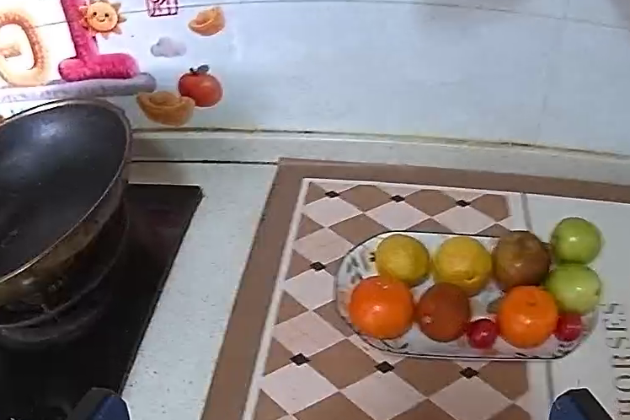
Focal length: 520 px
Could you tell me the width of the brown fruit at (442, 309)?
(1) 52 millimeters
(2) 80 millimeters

1

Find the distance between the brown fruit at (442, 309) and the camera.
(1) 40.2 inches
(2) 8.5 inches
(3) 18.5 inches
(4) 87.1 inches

3

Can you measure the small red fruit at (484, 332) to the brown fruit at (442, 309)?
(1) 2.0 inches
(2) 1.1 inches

1

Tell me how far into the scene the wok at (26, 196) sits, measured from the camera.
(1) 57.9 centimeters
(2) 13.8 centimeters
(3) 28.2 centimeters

1

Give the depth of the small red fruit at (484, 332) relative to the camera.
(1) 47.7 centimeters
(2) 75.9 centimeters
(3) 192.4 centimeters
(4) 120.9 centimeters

1

